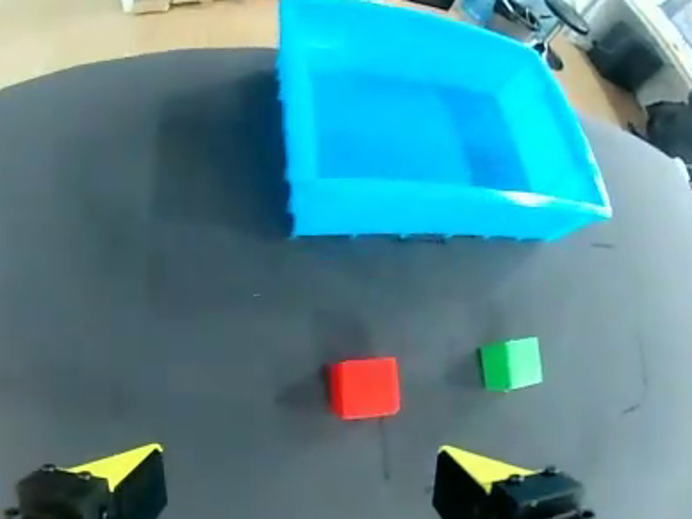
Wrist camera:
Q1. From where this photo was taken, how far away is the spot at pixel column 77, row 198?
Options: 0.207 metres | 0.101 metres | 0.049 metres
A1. 0.207 metres

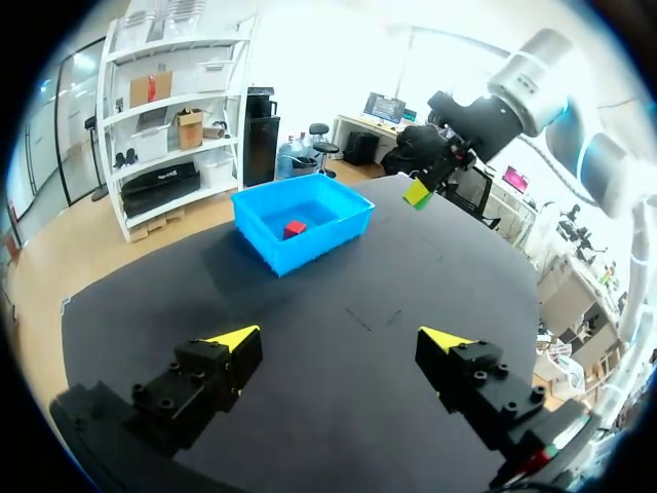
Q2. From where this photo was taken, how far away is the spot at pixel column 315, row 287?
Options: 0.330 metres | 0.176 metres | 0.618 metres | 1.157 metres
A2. 0.330 metres

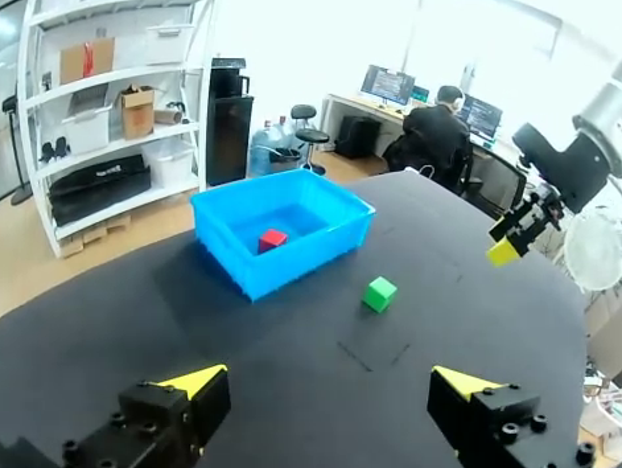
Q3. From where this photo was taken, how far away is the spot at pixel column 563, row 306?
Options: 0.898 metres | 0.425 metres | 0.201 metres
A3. 0.425 metres

